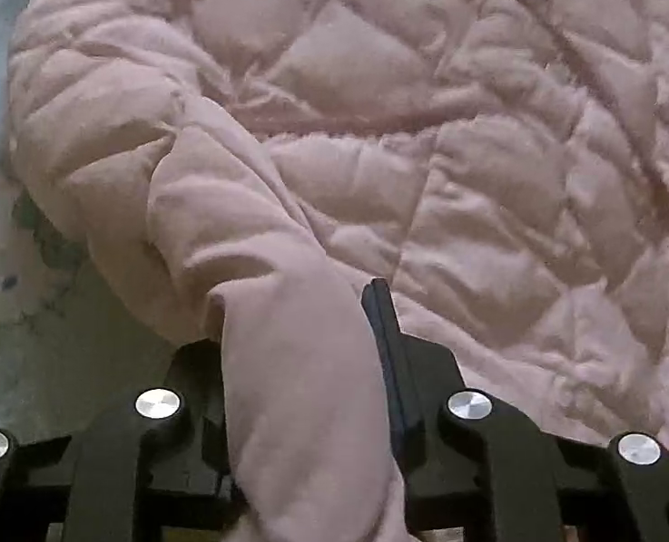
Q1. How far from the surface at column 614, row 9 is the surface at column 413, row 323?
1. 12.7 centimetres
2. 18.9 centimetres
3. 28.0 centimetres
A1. 3. 28.0 centimetres

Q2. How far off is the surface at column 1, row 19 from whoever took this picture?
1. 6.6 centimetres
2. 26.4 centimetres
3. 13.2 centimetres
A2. 2. 26.4 centimetres

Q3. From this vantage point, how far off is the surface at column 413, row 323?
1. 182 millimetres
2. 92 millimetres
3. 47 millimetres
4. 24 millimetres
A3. 1. 182 millimetres

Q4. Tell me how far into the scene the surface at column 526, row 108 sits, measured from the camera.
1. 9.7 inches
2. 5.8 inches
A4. 1. 9.7 inches

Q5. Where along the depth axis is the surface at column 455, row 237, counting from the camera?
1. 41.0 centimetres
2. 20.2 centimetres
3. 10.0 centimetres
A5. 2. 20.2 centimetres

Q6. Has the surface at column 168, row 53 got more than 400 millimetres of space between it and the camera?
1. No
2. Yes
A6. 1. No

